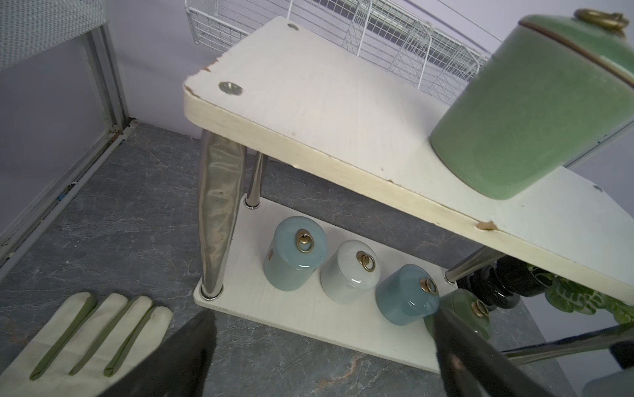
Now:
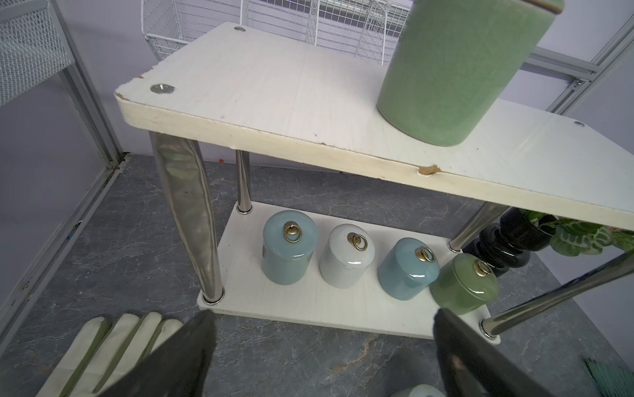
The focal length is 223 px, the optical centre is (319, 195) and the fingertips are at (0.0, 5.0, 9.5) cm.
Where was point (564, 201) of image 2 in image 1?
[602, 277]
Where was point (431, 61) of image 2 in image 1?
[509, 117]
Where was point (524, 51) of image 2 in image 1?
[606, 127]
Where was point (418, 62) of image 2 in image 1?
[489, 114]
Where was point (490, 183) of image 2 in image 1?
[540, 248]
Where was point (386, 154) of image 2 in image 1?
[447, 202]
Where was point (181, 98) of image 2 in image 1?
[250, 104]
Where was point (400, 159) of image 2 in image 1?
[461, 209]
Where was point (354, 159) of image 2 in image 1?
[416, 202]
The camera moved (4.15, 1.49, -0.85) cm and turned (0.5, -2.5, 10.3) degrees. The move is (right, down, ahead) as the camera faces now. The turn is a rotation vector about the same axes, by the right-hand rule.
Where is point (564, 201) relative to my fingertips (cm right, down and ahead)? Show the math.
In image 1: (602, 277)
Lens distortion: small
Corrected for the turn = (602, 277) rotated by (-0.5, 2.5, -10.3) degrees = (641, 228)
Shift in x = 641 − 564 = 77 px
Pixels from centre = 641 − 319 = 322 px
Depth = (focal length × move right − pixels from centre × move ahead) / shift = (223 × 4.15 − 322 × (-0.85)) / 77 = (925.45 − (-273.7)) / 77 = 1199.15 / 77 = 15.6 cm
Right of the camera = (x − centre x) × depth / focal length = (564 − 319) × 15.6 / 223 = 17.1 cm
Down from the camera = (y − centre y) × depth / focal length = (201 − 195) × 15.6 / 223 = 0.4 cm
From the fingertips = (right, down, depth) − fingertips = (17.1, 0.4, 15.6) − (0.0, 5.0, 9.5) = (17.1, -4.6, 6.1) cm
Between the fingers? no
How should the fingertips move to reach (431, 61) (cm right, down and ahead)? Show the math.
In image 1: (509, 117)
Lens distortion: small
Corrected for the turn = (509, 117) rotated by (-0.5, 2.5, -10.3) degrees = (508, 82)
Shift in x = 508 − 431 = 77 px
Pixels from centre = 508 − 319 = 189 px
Depth = (focal length × move right − pixels from centre × move ahead) / shift = (223 × 4.15 − 189 × (-0.85)) / 77 = (925.45 − (-160.65)) / 77 = 1086.1 / 77 = 14.1 cm
Right of the camera ≈ 7.1 cm
Down from the camera ≈ -7.9 cm
From the fingertips = (right, down, depth) − fingertips = (7.1, -7.9, 14.1) − (0.0, 5.0, 9.5) = (7.1, -12.9, 4.6) cm
Between the fingers? no
